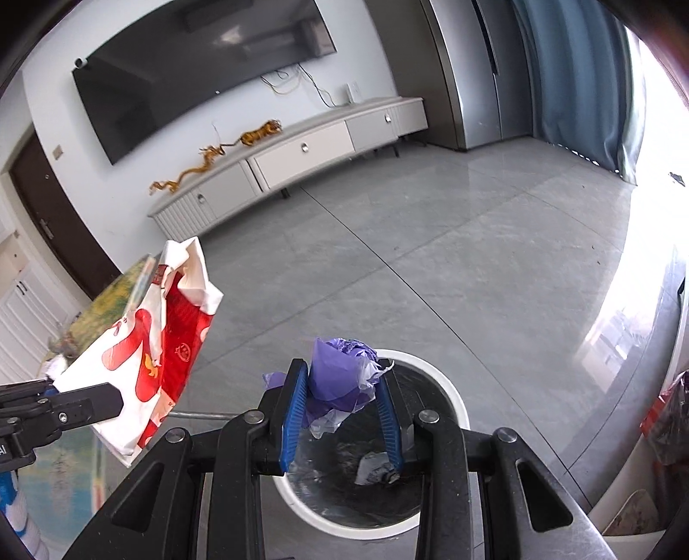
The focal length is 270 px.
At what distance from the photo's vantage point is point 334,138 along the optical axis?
4.330 feet

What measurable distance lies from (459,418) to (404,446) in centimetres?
24.2

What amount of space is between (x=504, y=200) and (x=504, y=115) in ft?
3.15

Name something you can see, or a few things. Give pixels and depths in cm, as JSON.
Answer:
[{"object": "purple bag", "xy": [340, 379], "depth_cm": 10.9}, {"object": "white bin", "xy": [448, 396], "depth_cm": 28.3}]

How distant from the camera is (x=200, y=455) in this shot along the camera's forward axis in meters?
0.06

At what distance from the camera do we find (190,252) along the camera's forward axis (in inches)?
4.96

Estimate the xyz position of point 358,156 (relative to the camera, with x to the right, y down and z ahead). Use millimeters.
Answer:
(127, -1001, 1651)

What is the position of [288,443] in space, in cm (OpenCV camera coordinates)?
(-1.7, 4.6, 7.6)

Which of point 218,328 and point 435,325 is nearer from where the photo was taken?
point 435,325

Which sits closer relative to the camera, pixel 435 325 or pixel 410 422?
pixel 410 422

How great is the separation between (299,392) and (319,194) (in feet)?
4.84

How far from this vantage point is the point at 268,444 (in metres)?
0.07

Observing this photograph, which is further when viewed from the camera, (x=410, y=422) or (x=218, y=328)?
(x=218, y=328)

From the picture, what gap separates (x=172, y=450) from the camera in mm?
56

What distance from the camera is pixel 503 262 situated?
28.28 inches

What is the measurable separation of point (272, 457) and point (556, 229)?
1.12 meters

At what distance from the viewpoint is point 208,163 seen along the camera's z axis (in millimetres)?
1268

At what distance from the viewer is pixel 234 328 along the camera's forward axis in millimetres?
882
